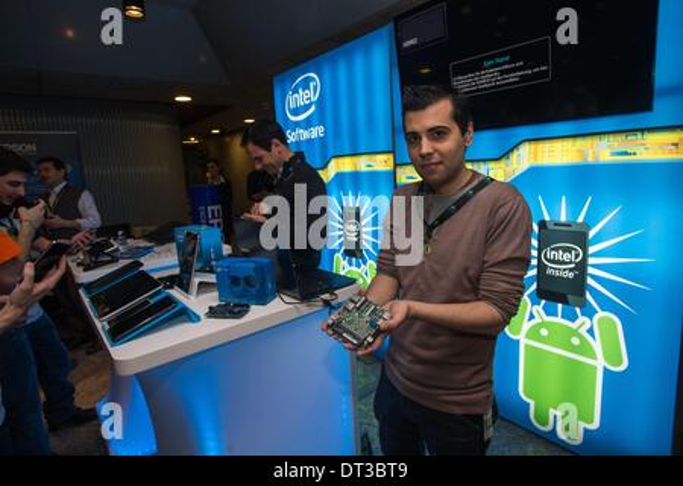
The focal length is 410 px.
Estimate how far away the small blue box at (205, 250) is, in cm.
177.1
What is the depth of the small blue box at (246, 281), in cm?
148.4
